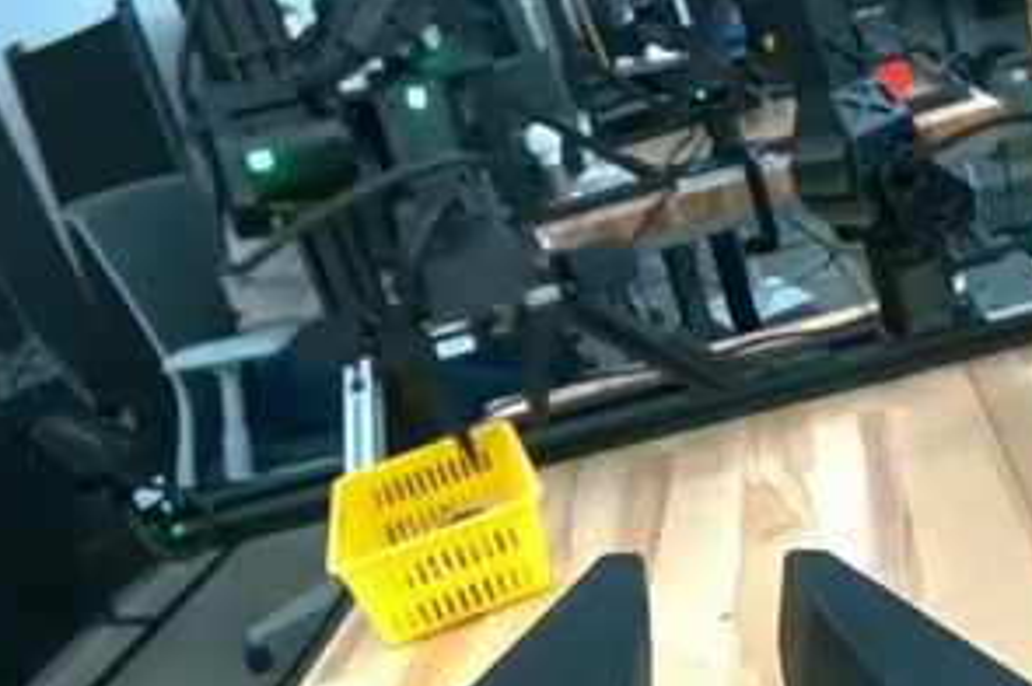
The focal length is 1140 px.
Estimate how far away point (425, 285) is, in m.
0.574
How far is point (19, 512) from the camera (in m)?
2.959
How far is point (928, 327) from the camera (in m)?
0.732
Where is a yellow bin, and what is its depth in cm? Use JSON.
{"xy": [460, 565], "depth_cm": 57.4}
